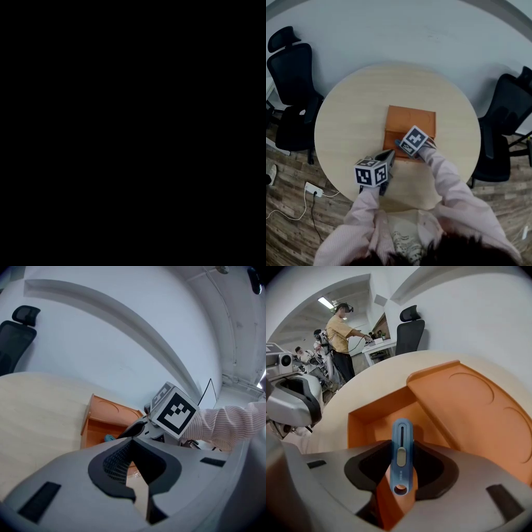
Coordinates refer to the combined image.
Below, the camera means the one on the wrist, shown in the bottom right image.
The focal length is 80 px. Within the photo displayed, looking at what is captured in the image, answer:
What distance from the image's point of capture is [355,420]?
14.1 centimetres

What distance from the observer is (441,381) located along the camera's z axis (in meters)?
0.126

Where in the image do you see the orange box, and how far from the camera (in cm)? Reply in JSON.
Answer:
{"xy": [375, 418], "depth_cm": 17.0}

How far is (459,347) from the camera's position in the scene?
474 millimetres

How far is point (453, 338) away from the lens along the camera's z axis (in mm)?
476

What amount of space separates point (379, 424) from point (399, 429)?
0.253 ft

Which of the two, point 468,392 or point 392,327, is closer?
point 468,392

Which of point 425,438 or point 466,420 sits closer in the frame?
point 466,420

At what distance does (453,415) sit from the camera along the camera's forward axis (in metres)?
0.085

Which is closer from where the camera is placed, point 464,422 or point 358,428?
point 464,422

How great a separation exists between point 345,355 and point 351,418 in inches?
54.06

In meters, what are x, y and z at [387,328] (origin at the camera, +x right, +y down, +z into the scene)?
(-0.359, -2.129, 1.890)

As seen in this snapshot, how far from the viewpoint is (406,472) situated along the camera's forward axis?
7.9 cm

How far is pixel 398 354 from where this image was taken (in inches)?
42.98

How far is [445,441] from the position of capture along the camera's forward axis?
11.5 centimetres

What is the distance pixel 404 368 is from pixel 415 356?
170 millimetres

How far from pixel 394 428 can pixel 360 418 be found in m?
0.087

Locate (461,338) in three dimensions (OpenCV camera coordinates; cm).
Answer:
(48.0, -47.5, 41.1)
